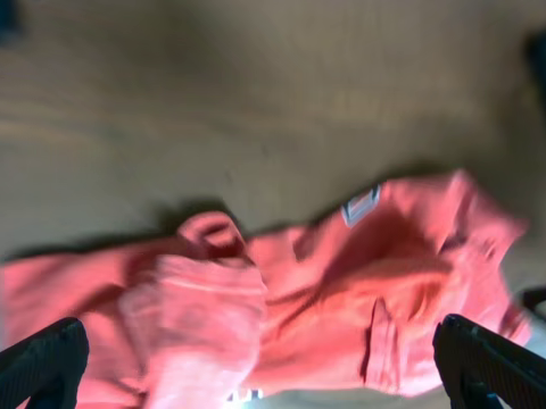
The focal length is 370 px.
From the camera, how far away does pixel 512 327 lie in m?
0.359

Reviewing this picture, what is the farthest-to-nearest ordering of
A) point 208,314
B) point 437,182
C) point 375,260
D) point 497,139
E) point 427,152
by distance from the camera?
point 497,139, point 427,152, point 437,182, point 375,260, point 208,314

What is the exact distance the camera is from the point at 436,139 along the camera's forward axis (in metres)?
0.372

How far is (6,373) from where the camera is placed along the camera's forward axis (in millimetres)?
65

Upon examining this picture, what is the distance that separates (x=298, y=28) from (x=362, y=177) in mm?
144

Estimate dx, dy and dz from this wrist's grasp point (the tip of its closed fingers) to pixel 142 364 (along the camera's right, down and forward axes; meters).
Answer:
(-0.071, 0.057, 0.113)

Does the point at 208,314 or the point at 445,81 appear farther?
the point at 445,81

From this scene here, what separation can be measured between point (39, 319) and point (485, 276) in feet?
1.189

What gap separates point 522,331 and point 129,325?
366 mm

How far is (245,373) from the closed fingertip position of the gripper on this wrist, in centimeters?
15.3

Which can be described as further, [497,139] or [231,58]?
[497,139]

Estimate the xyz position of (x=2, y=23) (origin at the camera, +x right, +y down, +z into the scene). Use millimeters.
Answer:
(-173, -116, 229)

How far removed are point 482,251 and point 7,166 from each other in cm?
39.5

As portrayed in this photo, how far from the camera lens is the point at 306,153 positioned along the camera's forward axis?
1.062ft

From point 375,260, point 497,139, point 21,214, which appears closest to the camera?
point 21,214

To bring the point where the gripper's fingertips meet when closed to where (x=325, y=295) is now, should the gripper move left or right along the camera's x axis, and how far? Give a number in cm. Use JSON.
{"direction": "right", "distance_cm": 4.3}

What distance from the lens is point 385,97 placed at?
353mm

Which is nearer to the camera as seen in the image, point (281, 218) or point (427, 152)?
point (281, 218)

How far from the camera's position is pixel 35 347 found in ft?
0.241

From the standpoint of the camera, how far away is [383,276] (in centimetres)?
27.0

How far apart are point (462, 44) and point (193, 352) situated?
15.39 inches

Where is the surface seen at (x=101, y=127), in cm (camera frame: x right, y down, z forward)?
(-12.6, -5.7, 26.8)

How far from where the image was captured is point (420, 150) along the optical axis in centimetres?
36.5

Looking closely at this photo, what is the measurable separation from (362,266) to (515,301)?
0.217m

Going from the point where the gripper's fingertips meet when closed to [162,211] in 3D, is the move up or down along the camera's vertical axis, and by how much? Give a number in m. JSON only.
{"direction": "up", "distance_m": 0.028}

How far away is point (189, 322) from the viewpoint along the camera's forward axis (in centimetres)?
21.9

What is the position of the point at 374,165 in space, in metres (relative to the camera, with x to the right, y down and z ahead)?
(0.094, -0.036, 0.347)
